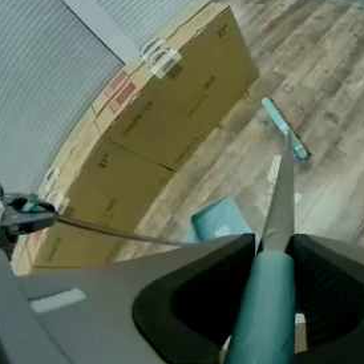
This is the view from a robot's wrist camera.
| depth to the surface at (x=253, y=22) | 109 centimeters |
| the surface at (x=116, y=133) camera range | 77 centimeters |
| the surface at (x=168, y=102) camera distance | 79 centimeters |
